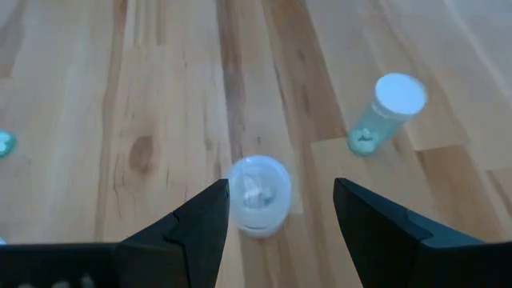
**Question:** In 3D, how far are the fingertips from the white cap at (401, 93)?
**Answer:** About 81 millimetres

